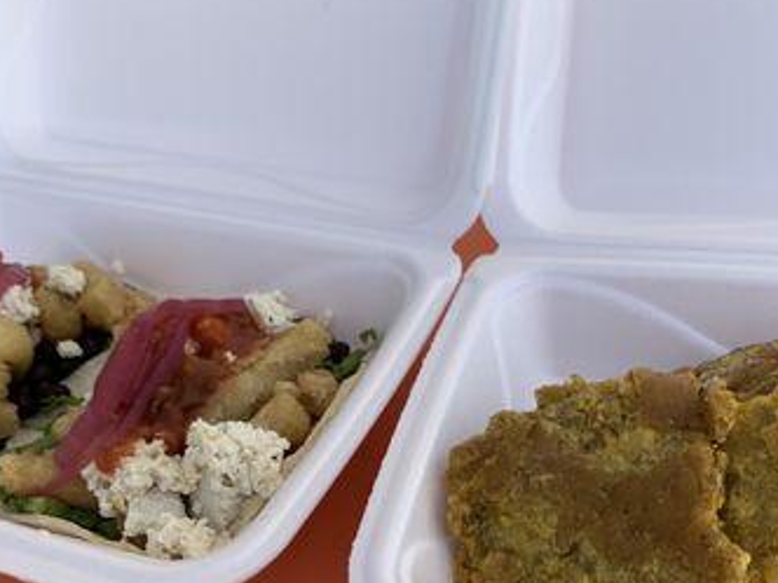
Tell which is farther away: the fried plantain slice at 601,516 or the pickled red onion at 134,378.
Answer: The pickled red onion
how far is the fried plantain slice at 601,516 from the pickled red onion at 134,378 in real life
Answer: 17.6 centimetres
